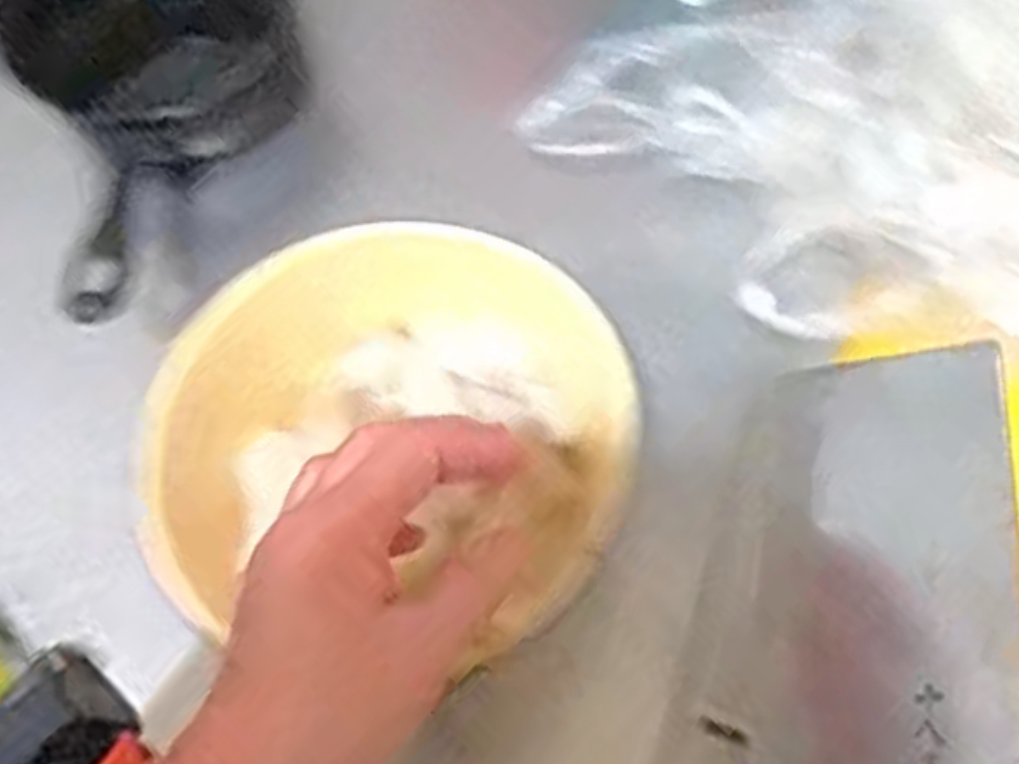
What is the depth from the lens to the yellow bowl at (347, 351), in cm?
48.6
